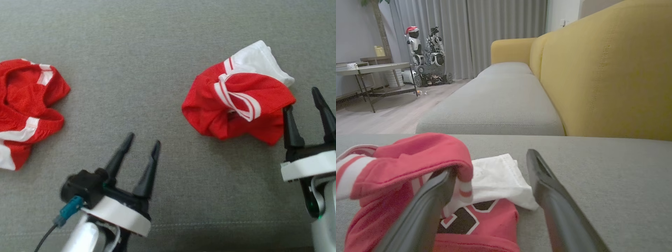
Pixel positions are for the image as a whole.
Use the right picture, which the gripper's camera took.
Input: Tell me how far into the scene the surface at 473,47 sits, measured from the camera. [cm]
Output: It's about 353.0 cm away.
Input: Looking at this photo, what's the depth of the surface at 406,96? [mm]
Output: Estimated at 2441 mm.
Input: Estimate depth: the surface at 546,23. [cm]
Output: Looks like 318.4 cm.
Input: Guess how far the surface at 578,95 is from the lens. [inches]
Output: The depth is 22.0 in.
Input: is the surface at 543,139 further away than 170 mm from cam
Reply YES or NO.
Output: YES
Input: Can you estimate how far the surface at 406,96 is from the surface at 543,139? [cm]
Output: 257.1 cm or so.
